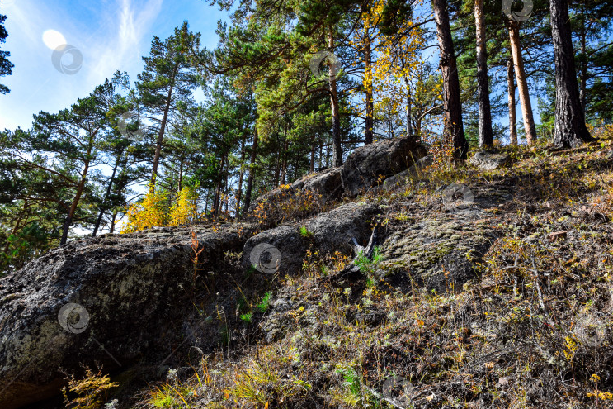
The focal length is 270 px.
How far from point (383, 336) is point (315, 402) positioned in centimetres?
79

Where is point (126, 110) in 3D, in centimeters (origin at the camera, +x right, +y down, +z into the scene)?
(-1075, -562, 1639)

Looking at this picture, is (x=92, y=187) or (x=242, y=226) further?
(x=92, y=187)

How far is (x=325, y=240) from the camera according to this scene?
4.39 meters

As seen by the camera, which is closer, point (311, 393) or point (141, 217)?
point (311, 393)

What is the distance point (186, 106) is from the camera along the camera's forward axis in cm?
1886

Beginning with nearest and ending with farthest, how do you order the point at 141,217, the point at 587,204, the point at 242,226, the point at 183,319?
the point at 587,204
the point at 183,319
the point at 242,226
the point at 141,217

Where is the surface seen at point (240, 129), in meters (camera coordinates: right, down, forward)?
(-4.04, -4.61, 16.67)

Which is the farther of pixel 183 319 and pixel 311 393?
pixel 183 319

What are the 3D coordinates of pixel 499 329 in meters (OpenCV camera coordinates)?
(1.48, 0.95, 2.00)

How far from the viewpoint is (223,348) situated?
129 inches

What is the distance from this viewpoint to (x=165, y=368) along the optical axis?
326 centimetres

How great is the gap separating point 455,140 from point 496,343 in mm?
5426

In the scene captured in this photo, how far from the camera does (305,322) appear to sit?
2.97 m

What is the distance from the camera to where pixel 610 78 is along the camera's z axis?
13283mm

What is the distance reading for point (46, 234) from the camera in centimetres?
1318

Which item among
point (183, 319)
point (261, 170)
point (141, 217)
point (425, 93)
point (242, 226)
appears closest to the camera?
point (183, 319)

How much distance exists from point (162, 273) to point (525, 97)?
488 inches

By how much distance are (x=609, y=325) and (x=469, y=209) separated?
2.40m

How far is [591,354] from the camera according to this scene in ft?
5.30

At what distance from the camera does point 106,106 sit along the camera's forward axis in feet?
57.0

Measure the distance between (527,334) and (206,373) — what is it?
279 cm

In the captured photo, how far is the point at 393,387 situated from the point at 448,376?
1.30 ft
